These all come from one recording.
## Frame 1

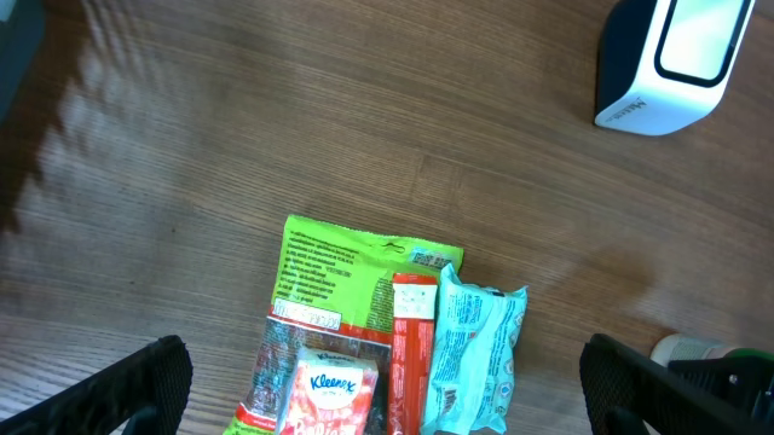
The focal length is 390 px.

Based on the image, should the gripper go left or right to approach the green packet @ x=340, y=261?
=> Left.
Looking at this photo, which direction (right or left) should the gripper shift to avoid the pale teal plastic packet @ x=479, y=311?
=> Left.
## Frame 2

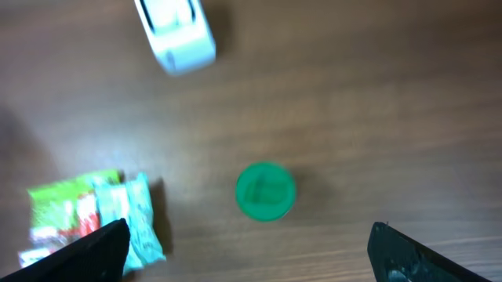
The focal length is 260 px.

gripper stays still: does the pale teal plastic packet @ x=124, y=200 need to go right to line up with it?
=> Yep.
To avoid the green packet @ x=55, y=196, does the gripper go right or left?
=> Right.
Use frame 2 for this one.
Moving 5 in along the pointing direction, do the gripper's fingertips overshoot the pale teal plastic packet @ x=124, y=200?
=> Nope.
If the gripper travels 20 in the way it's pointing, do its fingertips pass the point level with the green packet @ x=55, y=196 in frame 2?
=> Yep.
